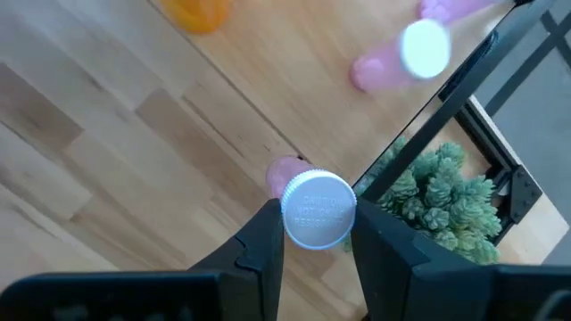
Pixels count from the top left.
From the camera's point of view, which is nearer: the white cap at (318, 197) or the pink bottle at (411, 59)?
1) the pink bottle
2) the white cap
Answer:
2) the white cap
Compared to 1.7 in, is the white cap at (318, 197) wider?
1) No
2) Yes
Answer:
1) No
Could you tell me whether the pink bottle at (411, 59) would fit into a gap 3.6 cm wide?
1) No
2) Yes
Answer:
2) Yes
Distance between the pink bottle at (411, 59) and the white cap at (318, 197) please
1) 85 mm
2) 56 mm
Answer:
1) 85 mm
